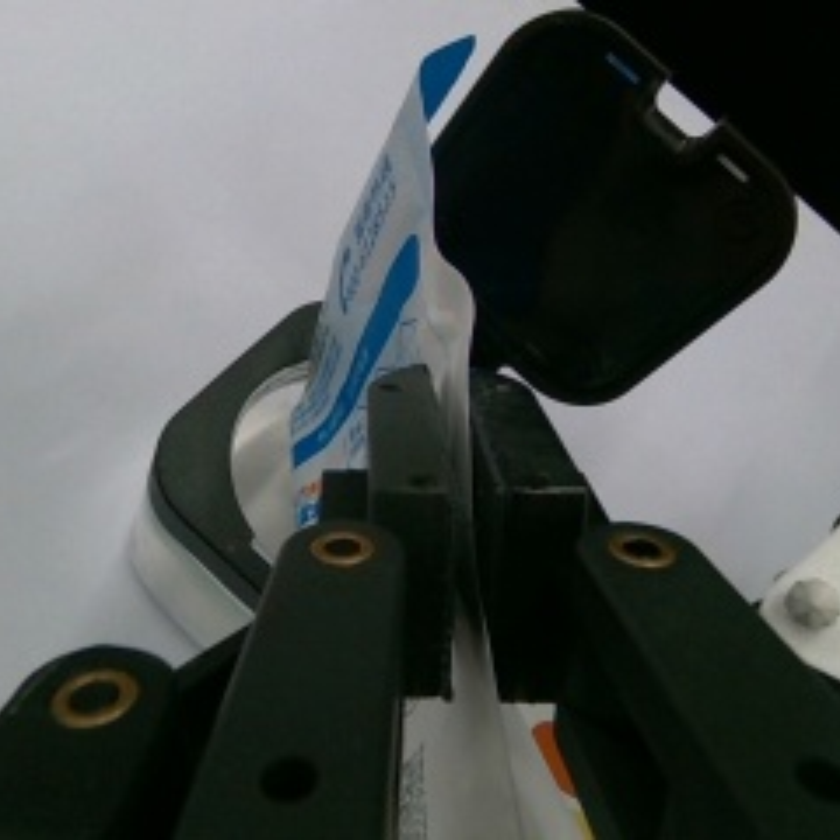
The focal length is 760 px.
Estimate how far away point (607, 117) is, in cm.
15.3
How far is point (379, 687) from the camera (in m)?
0.058
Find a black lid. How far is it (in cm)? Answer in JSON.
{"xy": [610, 218], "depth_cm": 16.3}
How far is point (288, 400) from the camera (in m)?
0.181
